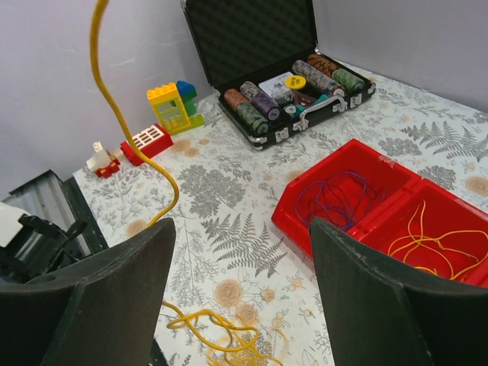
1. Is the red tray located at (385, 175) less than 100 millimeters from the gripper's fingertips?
No
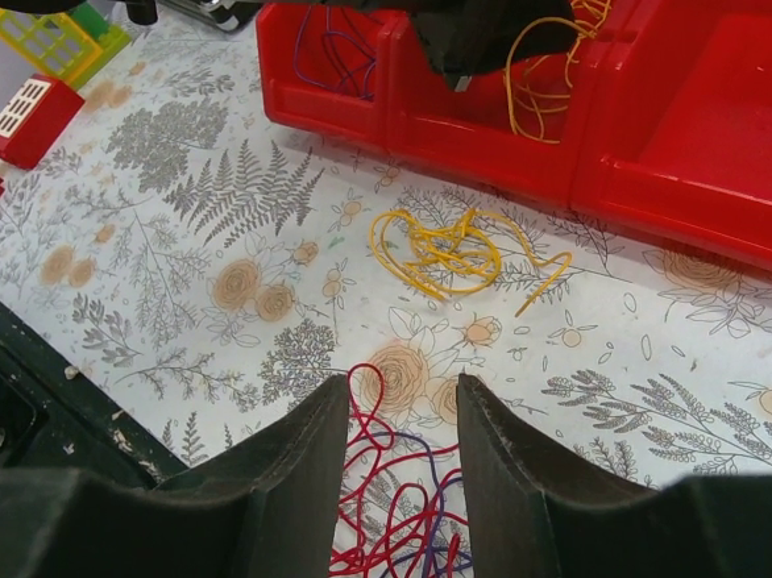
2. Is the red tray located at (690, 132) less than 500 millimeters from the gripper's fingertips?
Yes
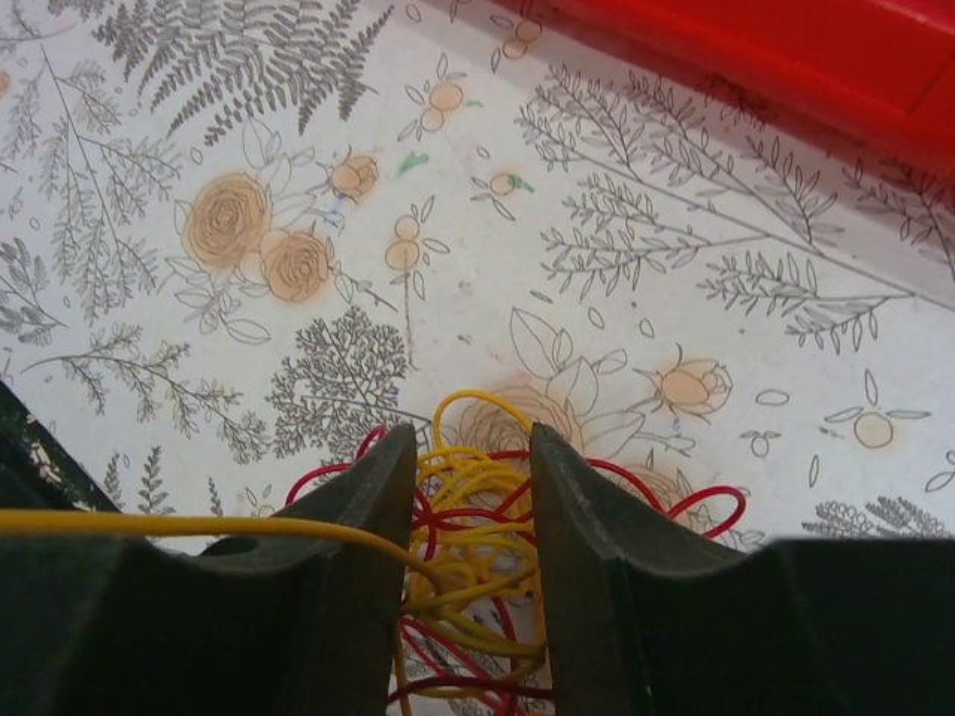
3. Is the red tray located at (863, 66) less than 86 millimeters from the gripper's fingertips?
No
